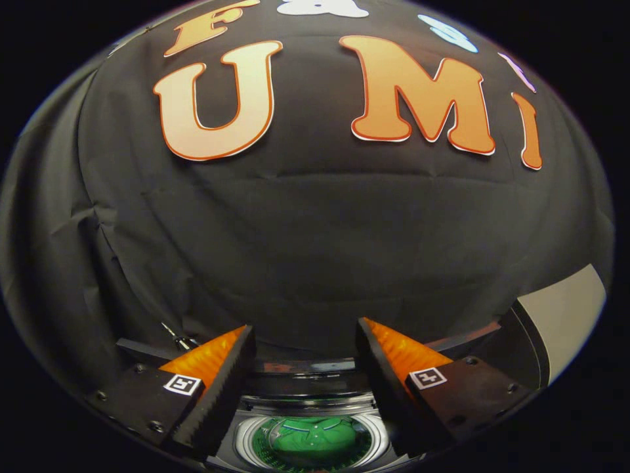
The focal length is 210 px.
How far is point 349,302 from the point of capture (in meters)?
0.541

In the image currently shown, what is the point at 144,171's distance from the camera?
387 mm

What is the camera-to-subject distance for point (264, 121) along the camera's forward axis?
1.103ft

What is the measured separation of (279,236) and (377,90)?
407 millimetres

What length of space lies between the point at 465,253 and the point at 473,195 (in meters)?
0.182

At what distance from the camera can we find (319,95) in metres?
0.308

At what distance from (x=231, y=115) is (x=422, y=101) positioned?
15.02 inches

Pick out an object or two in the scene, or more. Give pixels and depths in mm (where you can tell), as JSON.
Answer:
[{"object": "pale panel", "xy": [567, 315]}, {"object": "green garment", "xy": [311, 437]}, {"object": "washing machine", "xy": [304, 384]}, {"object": "thin metal rod", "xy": [176, 338], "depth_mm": 625}, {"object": "black cloth wall", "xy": [304, 249], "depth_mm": 470}]

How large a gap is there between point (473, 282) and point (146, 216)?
993mm

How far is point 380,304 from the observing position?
1.780 feet

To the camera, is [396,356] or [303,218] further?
[303,218]

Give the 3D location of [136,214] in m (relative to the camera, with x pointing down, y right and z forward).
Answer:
(-0.075, -0.502, 0.435)

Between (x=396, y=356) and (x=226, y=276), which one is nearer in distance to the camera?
(x=396, y=356)

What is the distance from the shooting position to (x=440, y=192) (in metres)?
0.391

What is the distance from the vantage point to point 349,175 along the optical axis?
38.6cm

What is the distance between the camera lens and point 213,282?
0.541 meters

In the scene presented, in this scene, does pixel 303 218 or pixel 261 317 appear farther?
pixel 261 317

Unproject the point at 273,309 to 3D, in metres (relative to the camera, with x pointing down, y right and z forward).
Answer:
(0.240, -0.116, 0.570)
